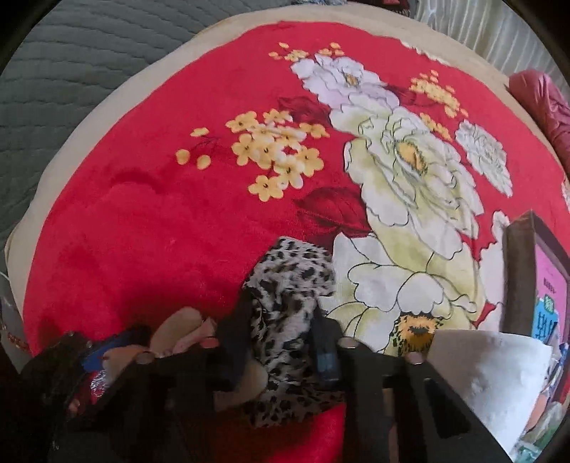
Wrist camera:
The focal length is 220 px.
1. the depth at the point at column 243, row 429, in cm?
Approximately 9.3 cm
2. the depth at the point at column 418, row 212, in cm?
Approximately 14.1 cm
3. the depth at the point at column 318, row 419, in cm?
Approximately 9.7 cm
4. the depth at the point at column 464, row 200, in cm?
Approximately 14.5 cm
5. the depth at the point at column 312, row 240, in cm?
Approximately 13.5 cm
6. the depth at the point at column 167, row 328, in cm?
Approximately 11.0 cm
